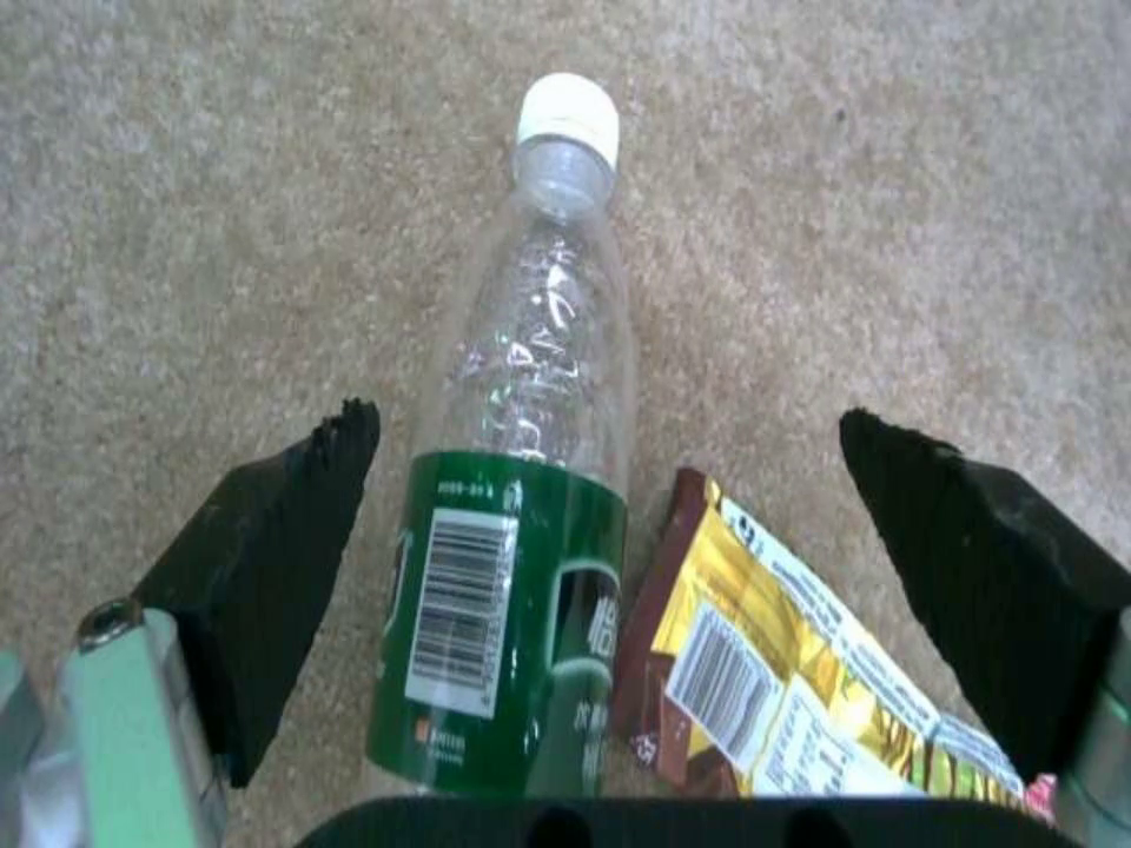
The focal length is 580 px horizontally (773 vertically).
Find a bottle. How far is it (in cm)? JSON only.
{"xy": [501, 625], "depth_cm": 12.2}
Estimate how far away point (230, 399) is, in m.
0.174
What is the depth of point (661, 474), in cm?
20.5
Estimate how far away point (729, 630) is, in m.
0.186
